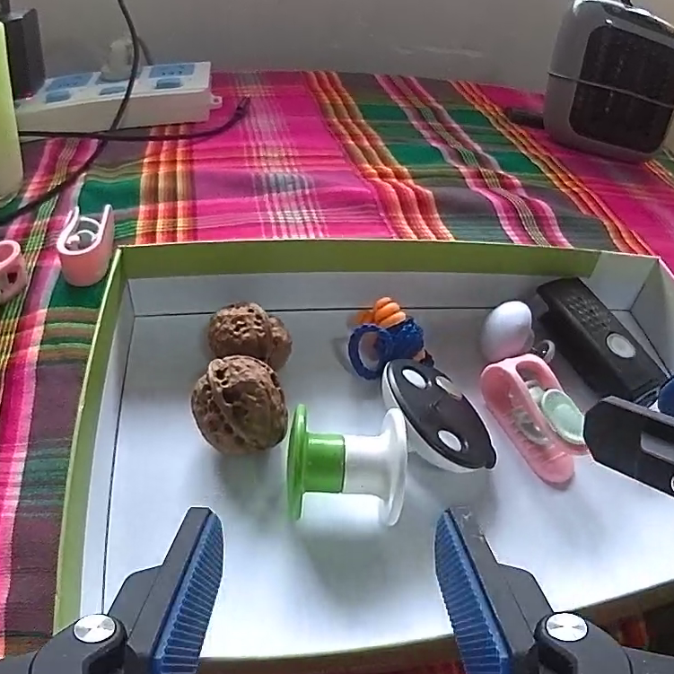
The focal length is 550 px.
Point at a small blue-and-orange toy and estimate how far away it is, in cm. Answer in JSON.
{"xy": [387, 338], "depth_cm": 19.3}
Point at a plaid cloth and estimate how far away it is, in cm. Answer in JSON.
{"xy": [373, 184], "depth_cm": 30.0}
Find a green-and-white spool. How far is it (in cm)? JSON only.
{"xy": [346, 464], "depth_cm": 15.1}
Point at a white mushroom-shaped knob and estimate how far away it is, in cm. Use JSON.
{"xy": [508, 325], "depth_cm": 20.0}
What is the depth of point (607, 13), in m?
0.309
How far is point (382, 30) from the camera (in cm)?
49.9
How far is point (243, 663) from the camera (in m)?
0.105
